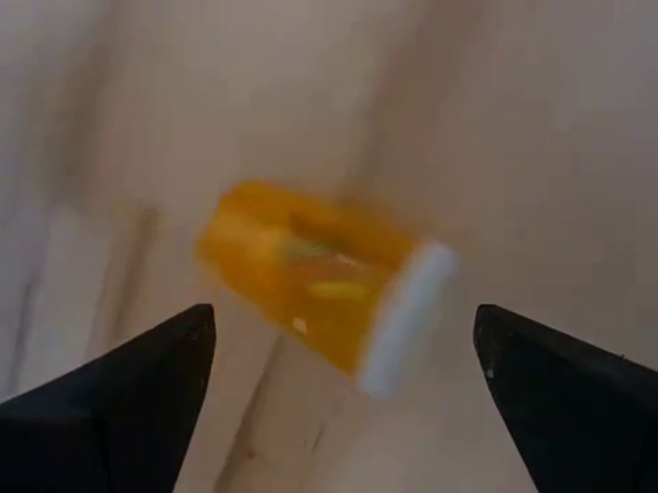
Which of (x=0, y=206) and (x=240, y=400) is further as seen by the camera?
(x=0, y=206)

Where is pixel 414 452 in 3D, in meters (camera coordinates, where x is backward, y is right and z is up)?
(-0.156, 0.030, -0.072)

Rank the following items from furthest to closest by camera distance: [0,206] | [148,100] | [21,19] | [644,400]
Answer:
[0,206]
[21,19]
[148,100]
[644,400]

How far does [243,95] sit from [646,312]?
0.462 ft

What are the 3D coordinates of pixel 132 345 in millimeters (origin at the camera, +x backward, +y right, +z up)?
(-77, -35, -18)

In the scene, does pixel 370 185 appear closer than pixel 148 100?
Yes

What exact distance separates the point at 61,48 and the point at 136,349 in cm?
17.7

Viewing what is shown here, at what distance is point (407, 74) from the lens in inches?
5.29

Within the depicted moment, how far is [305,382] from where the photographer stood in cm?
16.9

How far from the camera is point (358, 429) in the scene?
0.536 ft

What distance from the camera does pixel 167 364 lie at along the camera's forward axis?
3.05 inches

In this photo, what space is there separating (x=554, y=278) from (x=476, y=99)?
56 mm

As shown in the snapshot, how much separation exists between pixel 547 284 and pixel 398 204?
0.05 m

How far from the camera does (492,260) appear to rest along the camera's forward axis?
134 mm

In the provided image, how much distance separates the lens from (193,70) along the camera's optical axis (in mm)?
164

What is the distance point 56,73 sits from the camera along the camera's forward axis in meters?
0.19

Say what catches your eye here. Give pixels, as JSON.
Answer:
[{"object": "white cap", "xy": [405, 319]}]

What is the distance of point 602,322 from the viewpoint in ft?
0.41
